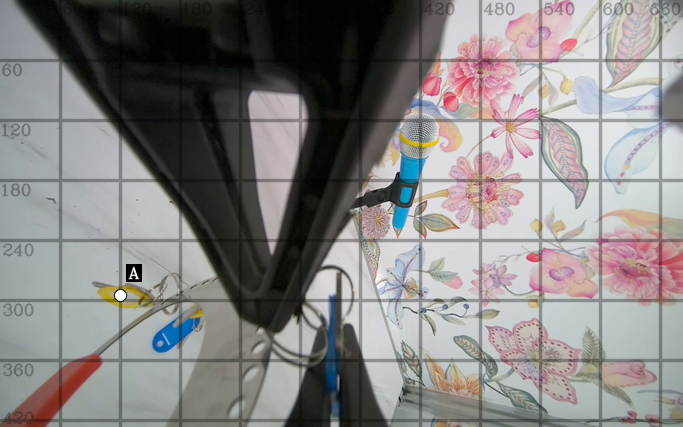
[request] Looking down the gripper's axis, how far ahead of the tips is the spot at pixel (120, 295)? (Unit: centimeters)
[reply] Roughly 11.3 centimetres
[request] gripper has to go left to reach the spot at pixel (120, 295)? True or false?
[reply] True
